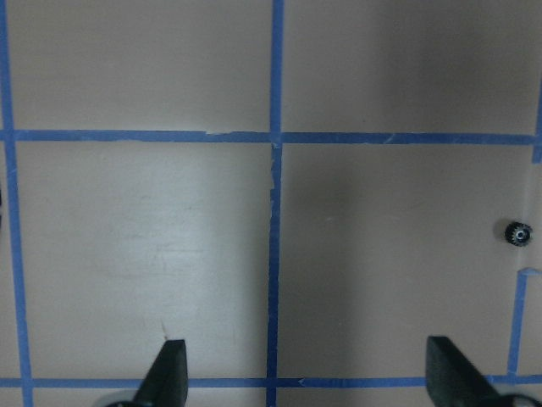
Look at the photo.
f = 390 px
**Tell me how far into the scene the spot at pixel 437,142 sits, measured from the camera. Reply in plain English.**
Maybe 35.9 centimetres.

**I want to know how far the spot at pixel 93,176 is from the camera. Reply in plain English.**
About 35.8 centimetres.

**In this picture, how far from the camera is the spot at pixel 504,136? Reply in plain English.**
The camera is 36.0 centimetres from the spot at pixel 504,136.

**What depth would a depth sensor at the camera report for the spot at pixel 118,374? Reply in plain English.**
About 38.7 centimetres.

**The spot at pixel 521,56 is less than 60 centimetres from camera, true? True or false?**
True.

